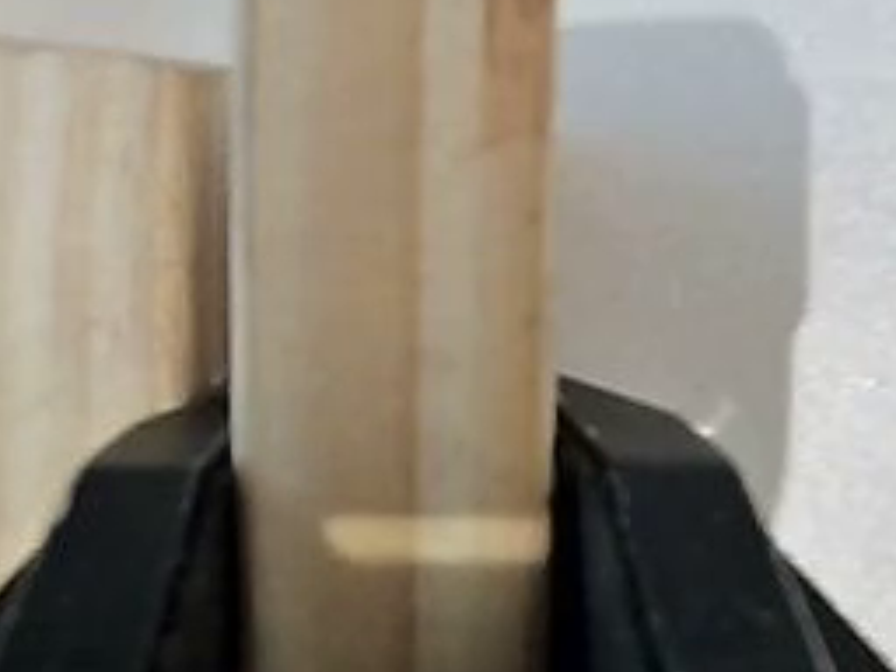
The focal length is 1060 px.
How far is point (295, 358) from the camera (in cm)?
7.4
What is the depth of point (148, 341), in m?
0.088
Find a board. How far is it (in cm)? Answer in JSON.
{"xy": [393, 106], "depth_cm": 7.2}
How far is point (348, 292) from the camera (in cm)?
7.3
